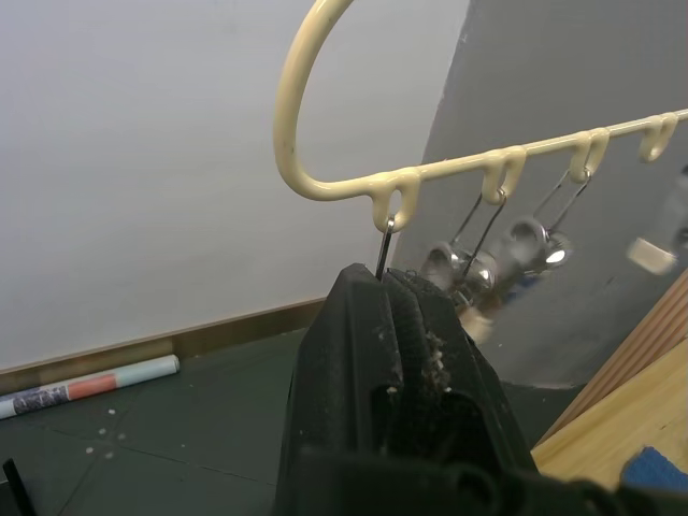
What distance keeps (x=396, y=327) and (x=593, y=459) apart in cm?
38.2

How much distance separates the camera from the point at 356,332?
0.225ft

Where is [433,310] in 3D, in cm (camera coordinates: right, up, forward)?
(1.6, -1.0, 7.8)

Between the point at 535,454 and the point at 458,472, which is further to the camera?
the point at 535,454

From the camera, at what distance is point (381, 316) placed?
0.072 meters

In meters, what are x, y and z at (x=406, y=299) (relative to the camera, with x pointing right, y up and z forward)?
(0.012, -0.008, 0.080)

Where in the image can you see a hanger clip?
[384, 248]

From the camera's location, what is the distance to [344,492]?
0.168 feet

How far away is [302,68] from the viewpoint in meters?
0.091

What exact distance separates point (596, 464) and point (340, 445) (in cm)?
38.8

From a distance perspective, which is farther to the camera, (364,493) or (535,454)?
(535,454)

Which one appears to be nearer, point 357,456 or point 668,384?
point 357,456

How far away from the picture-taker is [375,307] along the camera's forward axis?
0.074 metres

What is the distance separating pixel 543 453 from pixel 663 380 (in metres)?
0.161

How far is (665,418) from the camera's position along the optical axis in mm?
386

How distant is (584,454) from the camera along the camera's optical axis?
359 millimetres

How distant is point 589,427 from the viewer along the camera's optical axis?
1.242ft
